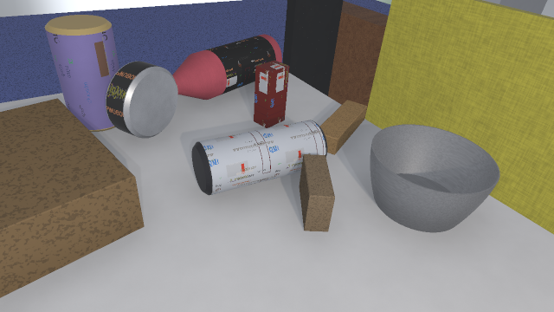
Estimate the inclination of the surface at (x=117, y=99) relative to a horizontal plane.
66°

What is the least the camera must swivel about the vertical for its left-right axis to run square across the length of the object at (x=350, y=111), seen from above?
27°

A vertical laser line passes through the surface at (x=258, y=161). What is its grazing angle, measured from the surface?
26°

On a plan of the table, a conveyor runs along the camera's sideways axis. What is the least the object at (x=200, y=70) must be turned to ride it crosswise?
37°

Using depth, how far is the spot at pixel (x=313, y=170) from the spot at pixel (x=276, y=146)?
1.8 inches

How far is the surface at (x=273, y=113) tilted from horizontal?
90°

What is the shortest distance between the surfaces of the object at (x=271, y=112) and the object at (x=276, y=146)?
2.4 inches

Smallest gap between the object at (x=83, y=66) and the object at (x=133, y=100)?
0.7 inches

